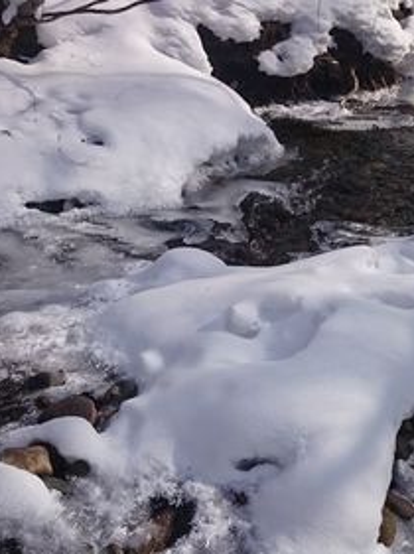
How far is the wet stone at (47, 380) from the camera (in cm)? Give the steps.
Edges: (23, 384), (65, 376)
Physical size ≈ 17.3 cm
Apparent size = √((65 − 23)² + (384 − 376)²) = 43 px
Focal length ≈ 800 px
Distance from the camera = focal length × physical size / apparent size = 800 × 17.3 / 43 = 321.9 cm
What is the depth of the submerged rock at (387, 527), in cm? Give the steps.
Edges: (391, 511), (386, 546)
Physical size ≈ 11.6 cm
Apparent size = √((391 − 386)² + (546 − 511)²) = 35 px
Distance from the camera = focal length × physical size / apparent size = 800 × 11.6 / 35 = 265.1 cm
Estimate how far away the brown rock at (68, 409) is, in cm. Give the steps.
Edges: (41, 413), (98, 414)
Physical size ≈ 21.7 cm
Apparent size = √((98 − 41)² + (414 − 413)²) = 57 px
Distance from the camera = focal length × physical size / apparent size = 800 × 21.7 / 57 = 304.6 cm
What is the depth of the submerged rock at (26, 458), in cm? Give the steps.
Edges: (0, 459), (50, 455)
Physical size ≈ 17.6 cm
Apparent size = √((50 − 0)² + (459 − 455)²) = 50 px
Distance from the camera = focal length × physical size / apparent size = 800 × 17.6 / 50 = 281.6 cm
